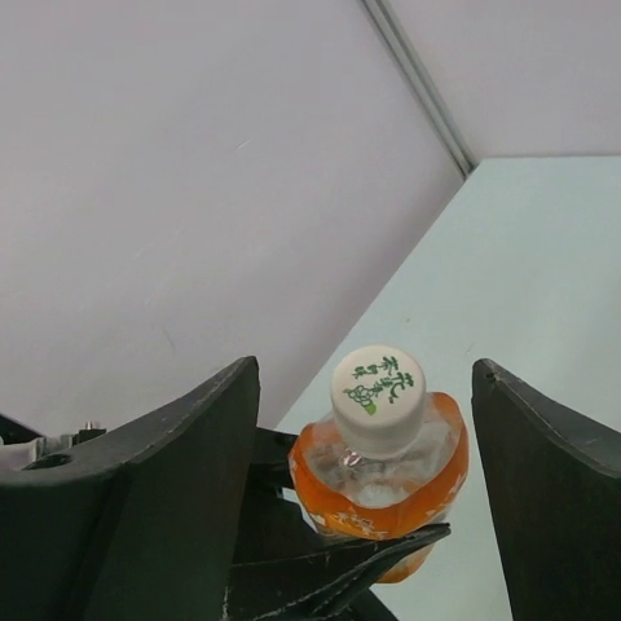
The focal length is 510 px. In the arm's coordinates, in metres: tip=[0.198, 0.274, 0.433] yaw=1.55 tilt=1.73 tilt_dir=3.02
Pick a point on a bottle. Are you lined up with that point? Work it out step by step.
Bottle: pixel (381, 466)
Where the gripper would land if lowered vertically: (371, 378)
Gap right in the picture: about -0.017 m
Gap up in the picture: about -0.007 m
Picture right, in the arm's axes = (cos(yaw), sin(yaw)) = (cos(1.55), sin(1.55)) = (0.021, 1.000)
Picture up, in the arm's axes = (-sin(yaw), cos(yaw)) = (-1.000, 0.021)
Move = gap right * picture right + gap up * picture up = -0.017 * (0.021, 1.000) + (-0.007) * (-1.000, 0.021) = (0.007, -0.017) m
Goal = tip + move = (0.198, 0.274) + (0.007, -0.017) = (0.205, 0.257) m
Distance to move = sqrt(0.007^2 + (-0.017)^2) = 0.018 m
Lined up (within 0.02 m)? 0.018 < 0.02, so yes
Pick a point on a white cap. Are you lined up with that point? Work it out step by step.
White cap: pixel (378, 382)
Where the gripper would land if lowered vertically: (371, 378)
Gap right in the picture: about 0.002 m
Gap up in the picture: about -0.002 m
Picture right, in the arm's axes = (cos(yaw), sin(yaw)) = (cos(1.55), sin(1.55)) = (0.021, 1.000)
Picture up, in the arm's axes = (-sin(yaw), cos(yaw)) = (-1.000, 0.021)
Move = gap right * picture right + gap up * picture up = 0.002 * (0.021, 1.000) + (-0.002) * (-1.000, 0.021) = (0.002, 0.002) m
Goal = tip + move = (0.198, 0.274) + (0.002, 0.002) = (0.200, 0.276) m
Distance to move = sqrt(0.002^2 + 0.002^2) = 0.003 m
Lined up (within 0.02 m)? 0.003 < 0.02, so yes
